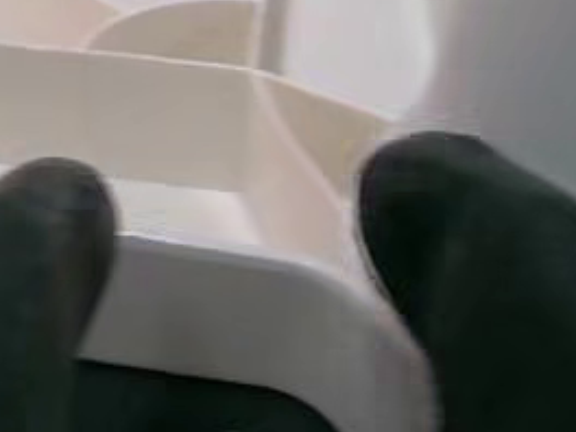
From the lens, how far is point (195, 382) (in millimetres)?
147

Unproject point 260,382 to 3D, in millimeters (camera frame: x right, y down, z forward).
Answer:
(-5, 26, 146)

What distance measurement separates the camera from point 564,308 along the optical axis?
0.070 m

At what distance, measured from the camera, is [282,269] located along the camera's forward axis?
12.8 centimetres

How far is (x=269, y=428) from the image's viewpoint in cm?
14.4

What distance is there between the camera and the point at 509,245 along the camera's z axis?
78 mm

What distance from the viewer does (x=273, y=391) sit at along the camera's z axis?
14.9cm

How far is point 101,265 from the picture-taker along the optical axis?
0.089 meters

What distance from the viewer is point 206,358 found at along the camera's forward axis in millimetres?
143

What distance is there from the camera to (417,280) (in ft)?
0.297
